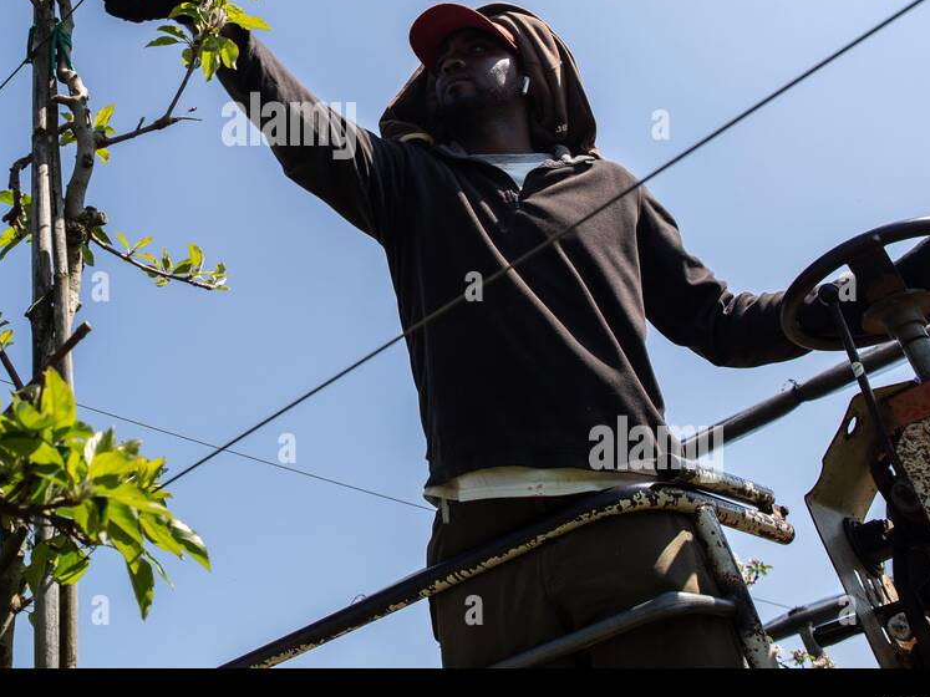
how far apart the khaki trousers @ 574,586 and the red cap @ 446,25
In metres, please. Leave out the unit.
1.10

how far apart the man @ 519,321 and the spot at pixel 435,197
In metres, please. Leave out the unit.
0.28

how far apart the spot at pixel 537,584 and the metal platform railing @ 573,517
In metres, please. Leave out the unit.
0.16

